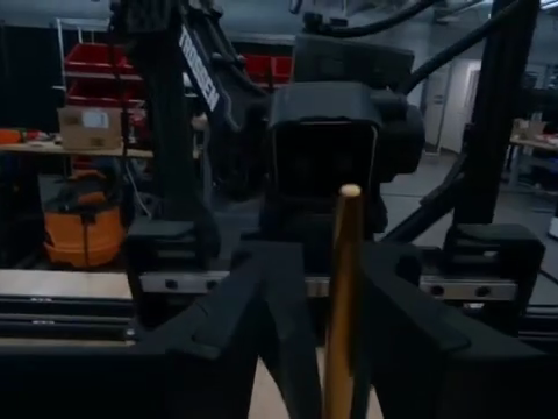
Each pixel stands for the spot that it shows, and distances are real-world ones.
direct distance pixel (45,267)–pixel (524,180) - 555 centimeters.
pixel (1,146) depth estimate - 236 centimeters.
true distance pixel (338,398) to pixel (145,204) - 308 centimeters.
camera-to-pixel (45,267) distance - 238 centimeters.
